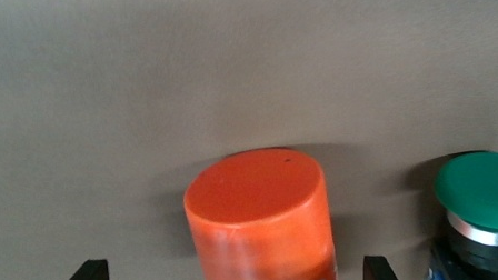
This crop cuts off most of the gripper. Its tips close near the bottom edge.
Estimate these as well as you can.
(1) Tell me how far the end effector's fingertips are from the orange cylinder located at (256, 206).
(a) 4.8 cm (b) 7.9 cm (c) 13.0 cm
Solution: a
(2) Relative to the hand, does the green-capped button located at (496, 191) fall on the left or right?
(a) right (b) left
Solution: a
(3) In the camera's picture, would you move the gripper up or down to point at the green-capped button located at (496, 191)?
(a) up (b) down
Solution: a
